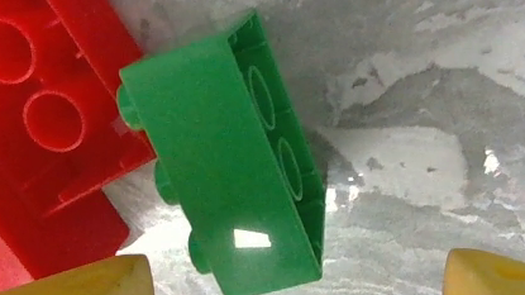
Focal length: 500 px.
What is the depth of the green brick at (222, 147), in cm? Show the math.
Real size ≈ 4.7 cm
Edges: (183, 47), (278, 290)
Apparent size = sqrt((278 - 183)^2 + (290 - 47)^2) = 261 px
Distance = focal length * real size / apparent size = 500 * 4.7 / 261 = 9.0 cm
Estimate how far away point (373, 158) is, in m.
0.12
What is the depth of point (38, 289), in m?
0.08
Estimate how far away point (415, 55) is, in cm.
10.7
